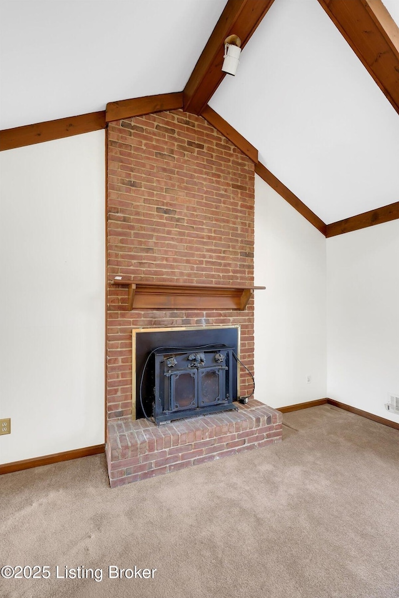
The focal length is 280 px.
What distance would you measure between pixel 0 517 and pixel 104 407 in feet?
3.02

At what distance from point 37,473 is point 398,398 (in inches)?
135

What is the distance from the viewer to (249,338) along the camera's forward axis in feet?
10.1

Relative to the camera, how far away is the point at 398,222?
2999 mm

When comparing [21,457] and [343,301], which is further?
[343,301]

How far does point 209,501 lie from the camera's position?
184 cm

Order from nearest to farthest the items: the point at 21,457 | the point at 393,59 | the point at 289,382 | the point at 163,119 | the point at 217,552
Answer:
the point at 217,552
the point at 393,59
the point at 21,457
the point at 163,119
the point at 289,382

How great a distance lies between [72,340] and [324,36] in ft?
9.46

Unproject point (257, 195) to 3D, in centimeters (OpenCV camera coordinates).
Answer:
(68, -120, 328)

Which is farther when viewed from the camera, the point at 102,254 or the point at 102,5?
the point at 102,254

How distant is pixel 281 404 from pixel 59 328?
8.45ft

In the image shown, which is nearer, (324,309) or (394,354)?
(394,354)

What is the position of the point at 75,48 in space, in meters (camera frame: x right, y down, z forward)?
(-0.75, -1.53, 1.73)

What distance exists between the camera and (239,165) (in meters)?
3.10

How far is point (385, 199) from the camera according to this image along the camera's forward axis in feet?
9.86

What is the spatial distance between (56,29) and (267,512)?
3057 mm

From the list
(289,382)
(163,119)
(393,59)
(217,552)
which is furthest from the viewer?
(289,382)

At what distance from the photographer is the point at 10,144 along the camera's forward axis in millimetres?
2150

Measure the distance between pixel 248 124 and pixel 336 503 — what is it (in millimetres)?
3292

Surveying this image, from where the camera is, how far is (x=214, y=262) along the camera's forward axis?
2.90 meters

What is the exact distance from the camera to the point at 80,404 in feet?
7.78

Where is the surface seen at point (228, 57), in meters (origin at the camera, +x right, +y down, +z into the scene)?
(0.20, -1.68, 1.97)

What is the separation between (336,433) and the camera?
2805 mm
